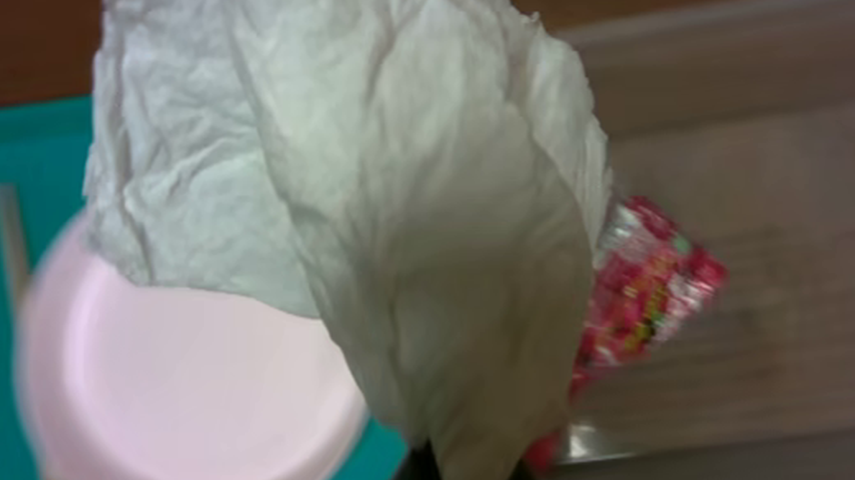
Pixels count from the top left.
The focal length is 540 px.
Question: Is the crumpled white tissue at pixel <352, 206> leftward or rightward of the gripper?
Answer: The crumpled white tissue at pixel <352, 206>? left.

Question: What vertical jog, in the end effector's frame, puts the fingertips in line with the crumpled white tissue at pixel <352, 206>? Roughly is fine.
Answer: Shift 0.04 m up.

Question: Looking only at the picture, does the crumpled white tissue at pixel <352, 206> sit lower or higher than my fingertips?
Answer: In the picture, the crumpled white tissue at pixel <352, 206> appears higher than the fingertips.

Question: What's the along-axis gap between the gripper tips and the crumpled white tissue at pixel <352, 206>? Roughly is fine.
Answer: Roughly 0.02 m.

